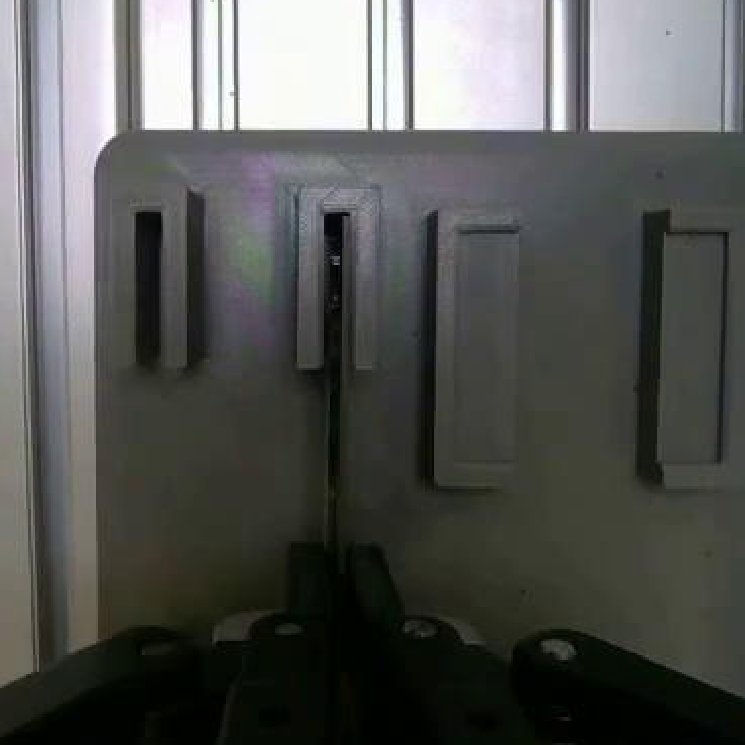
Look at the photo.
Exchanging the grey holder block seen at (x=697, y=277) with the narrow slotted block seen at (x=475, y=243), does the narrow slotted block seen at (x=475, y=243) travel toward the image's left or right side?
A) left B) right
B
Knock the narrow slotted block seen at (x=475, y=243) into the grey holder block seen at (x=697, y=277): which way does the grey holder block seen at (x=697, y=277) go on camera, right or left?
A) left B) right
B
